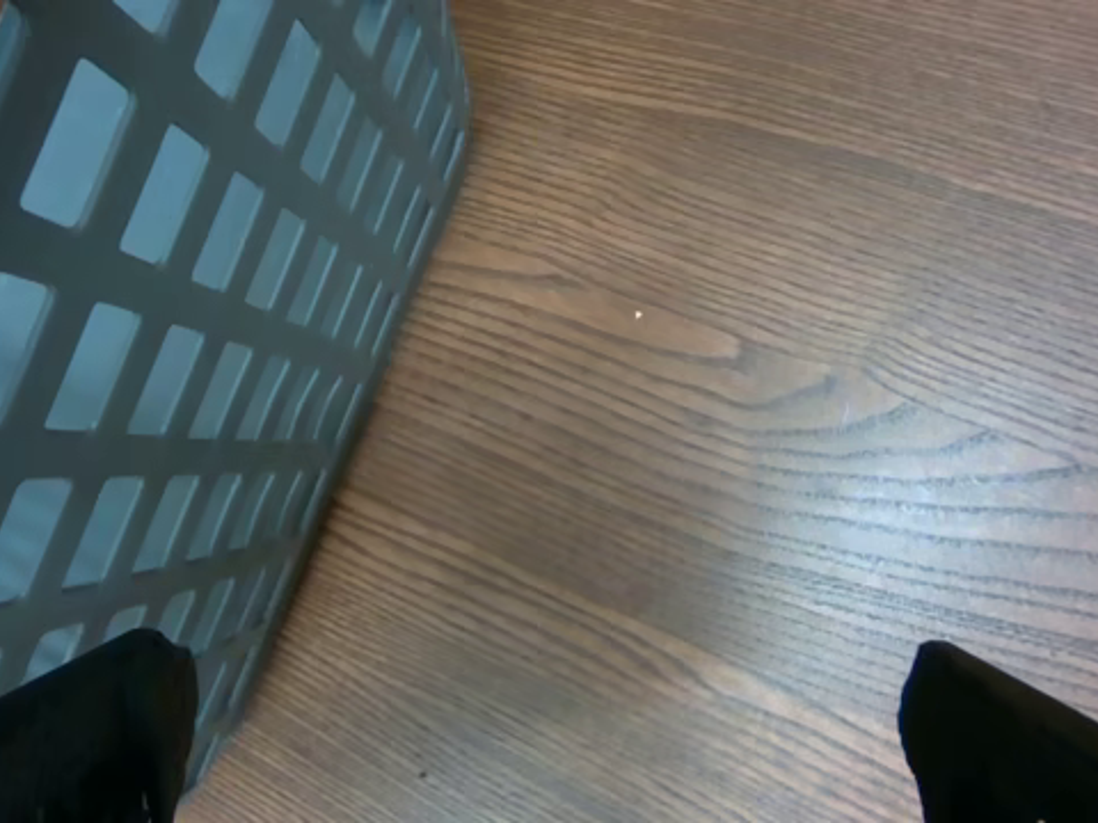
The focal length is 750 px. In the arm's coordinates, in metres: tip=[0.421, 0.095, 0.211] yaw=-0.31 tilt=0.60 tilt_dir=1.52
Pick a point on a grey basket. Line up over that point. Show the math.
Grey basket: at (138, 206)
Where the gripper would land: (624, 560)
Error right in the image ≈ -0.082 m
Error up in the image ≈ 0.078 m
Image right, in the arm's axes = (cos(yaw), sin(yaw)) = (cos(-0.31), sin(-0.31)) = (0.952, -0.305)
Image up, in the arm's axes = (-sin(yaw), cos(yaw)) = (0.305, 0.952)
Move = error right * image right + error up * image up = -0.082 * (0.952, -0.305) + 0.078 * (0.305, 0.952) = (-0.054, 0.099) m
New position = tip + move = (0.421, 0.095) + (-0.054, 0.099) = (0.367, 0.194) m
Length of the move = sqrt((-0.054)^2 + 0.099^2) = 0.113 m
Lined up already (within 0.02 m)? 0.113 >= 0.02, so no
